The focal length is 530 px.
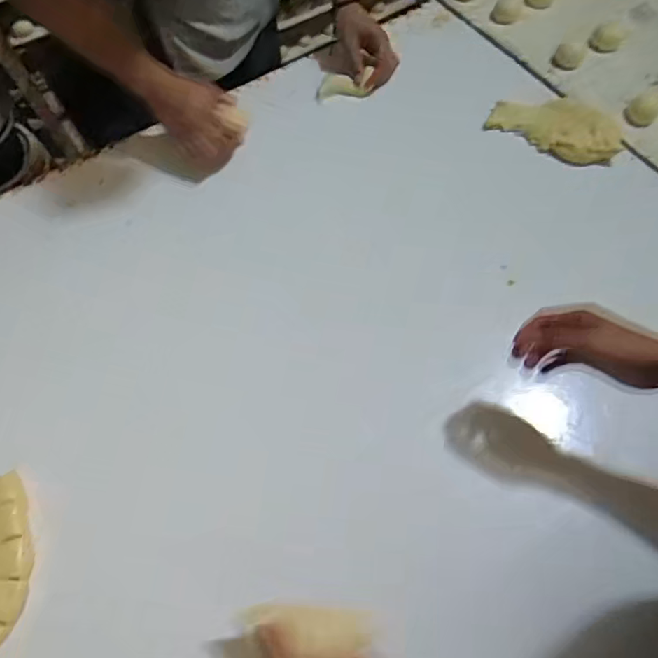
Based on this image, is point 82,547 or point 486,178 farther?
point 486,178

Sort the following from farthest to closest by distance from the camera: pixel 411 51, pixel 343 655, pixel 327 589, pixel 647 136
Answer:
pixel 411 51 → pixel 647 136 → pixel 327 589 → pixel 343 655

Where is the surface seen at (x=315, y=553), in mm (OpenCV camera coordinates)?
(-16, 264, 630)

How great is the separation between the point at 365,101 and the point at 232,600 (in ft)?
2.52

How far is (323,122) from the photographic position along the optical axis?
89.8 centimetres

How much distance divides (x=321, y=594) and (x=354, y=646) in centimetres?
14.1

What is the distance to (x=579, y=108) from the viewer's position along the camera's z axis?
0.82 meters

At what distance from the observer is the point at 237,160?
0.84 meters

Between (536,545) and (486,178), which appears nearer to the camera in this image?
(536,545)

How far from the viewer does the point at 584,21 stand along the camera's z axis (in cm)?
94.7

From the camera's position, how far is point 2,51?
50.86 inches

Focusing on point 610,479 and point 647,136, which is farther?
point 647,136

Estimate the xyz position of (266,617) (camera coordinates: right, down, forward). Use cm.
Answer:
(-5.6, 25.8, 47.7)

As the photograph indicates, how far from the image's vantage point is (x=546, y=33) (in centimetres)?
95.2

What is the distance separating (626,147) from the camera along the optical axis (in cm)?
78.4

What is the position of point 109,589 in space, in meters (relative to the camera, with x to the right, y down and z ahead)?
(-0.231, 0.273, 0.562)

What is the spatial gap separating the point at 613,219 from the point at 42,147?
57.28 inches

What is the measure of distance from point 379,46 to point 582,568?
80.7cm

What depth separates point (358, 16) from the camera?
0.84 m

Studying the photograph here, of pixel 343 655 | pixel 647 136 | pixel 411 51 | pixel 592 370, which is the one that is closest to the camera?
pixel 343 655

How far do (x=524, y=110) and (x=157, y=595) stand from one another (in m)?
0.84

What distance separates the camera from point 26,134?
57.01 inches

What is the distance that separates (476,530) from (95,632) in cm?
43.0
